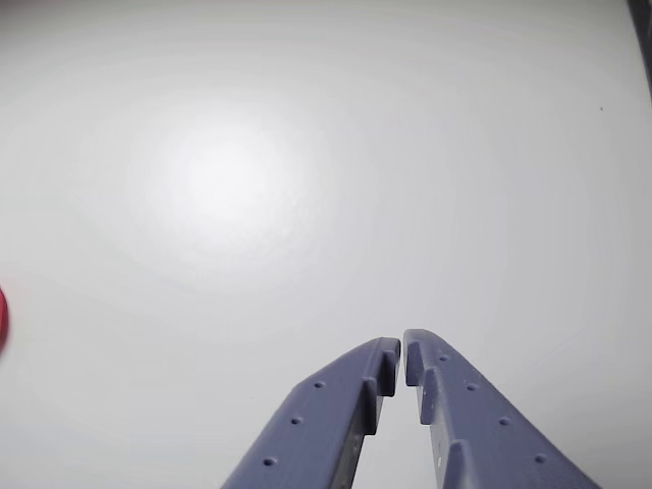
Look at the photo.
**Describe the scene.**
A mostly bare, pale surface fills the view, with a bright patch of reflected light on it. Two blue-grey gripper fingers reach in from the bottom, and part of something red shows at the left edge.

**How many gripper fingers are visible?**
Two gripper fingers are visible.

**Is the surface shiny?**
Yes, it reflects a bright patch of light.

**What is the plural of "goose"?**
The plural of "goose" is "geese".

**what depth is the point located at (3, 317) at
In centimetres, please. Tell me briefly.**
Close to 28.8 centimetres.

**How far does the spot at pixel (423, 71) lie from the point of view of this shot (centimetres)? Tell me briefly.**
Close to 32.1 centimetres.

